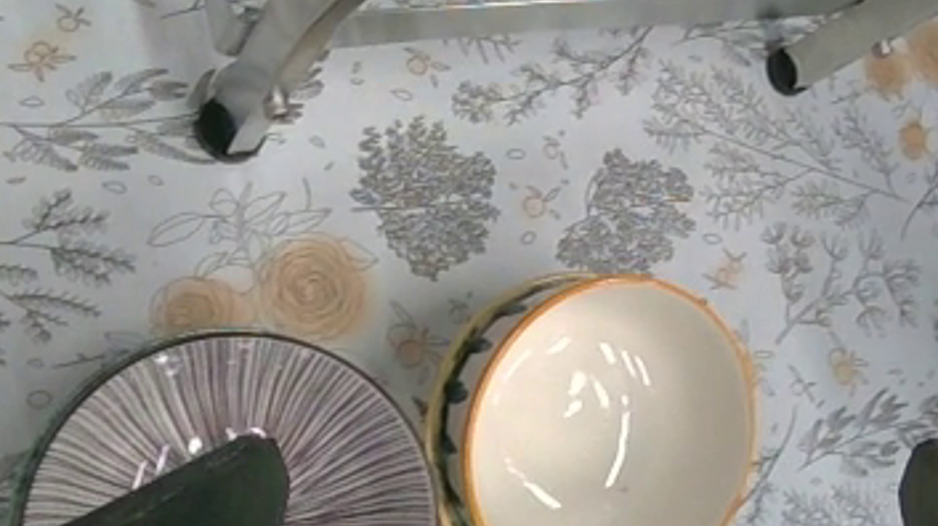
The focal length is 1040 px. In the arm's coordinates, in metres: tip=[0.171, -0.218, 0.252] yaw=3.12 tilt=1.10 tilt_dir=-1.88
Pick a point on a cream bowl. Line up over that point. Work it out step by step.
Cream bowl: pixel (599, 434)
Going straight down, the gripper lands at: (250, 473)
Gap right in the picture ≈ 0.116 m
Gap up in the picture ≈ 0.016 m
Picture right, in the arm's axes = (cos(yaw), sin(yaw)) = (cos(3.12), sin(3.12)) = (-1.000, 0.022)
Picture up, in the arm's axes = (-sin(yaw), cos(yaw)) = (-0.022, -1.000)
Move = gap right × picture right + gap up × picture up = 0.116 × (-1.000, 0.022) + 0.016 × (-0.022, -1.000) = (-0.116, -0.013) m
Target = tip + move = (0.171, -0.218) + (-0.116, -0.013) = (0.055, -0.231) m
Distance to move = √((-0.116)² + (-0.013)²) = 0.117 m
Lined up before moving (within 0.02 m)? 0.117 ≥ 0.02, so no
